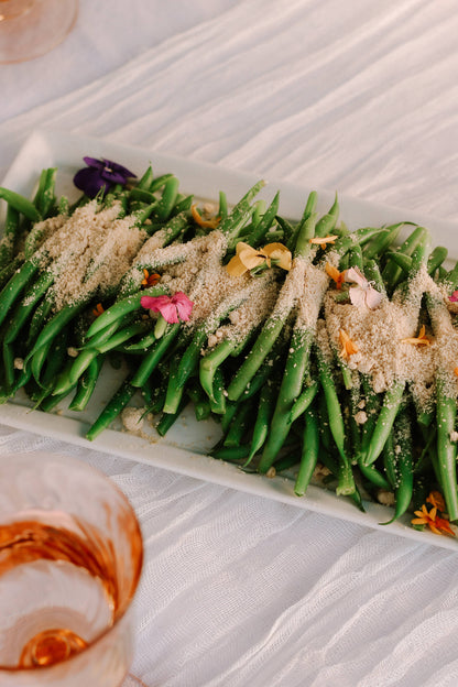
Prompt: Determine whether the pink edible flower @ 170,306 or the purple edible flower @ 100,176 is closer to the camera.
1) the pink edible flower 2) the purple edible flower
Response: 1)

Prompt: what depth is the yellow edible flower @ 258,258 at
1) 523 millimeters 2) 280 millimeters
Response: 1)

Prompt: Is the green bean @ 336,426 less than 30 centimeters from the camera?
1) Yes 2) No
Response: 2)

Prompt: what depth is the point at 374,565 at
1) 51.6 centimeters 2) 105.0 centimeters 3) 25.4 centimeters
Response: 1)

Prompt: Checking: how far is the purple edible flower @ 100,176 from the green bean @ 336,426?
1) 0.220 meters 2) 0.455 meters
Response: 1)

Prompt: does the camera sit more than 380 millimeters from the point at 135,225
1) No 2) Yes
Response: 2)

